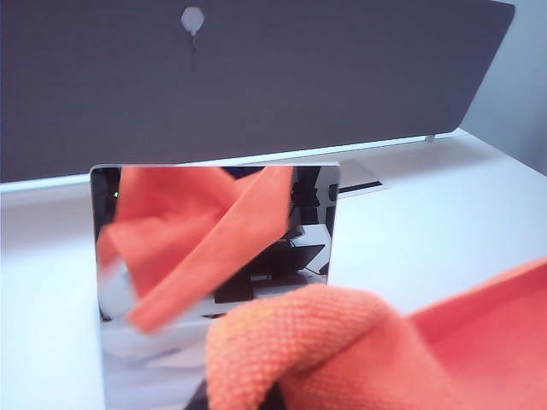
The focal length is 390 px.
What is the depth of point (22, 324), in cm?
39.4
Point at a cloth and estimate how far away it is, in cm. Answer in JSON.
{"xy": [189, 225], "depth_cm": 29.4}
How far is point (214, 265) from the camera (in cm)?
31.0
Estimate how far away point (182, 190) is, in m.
0.283
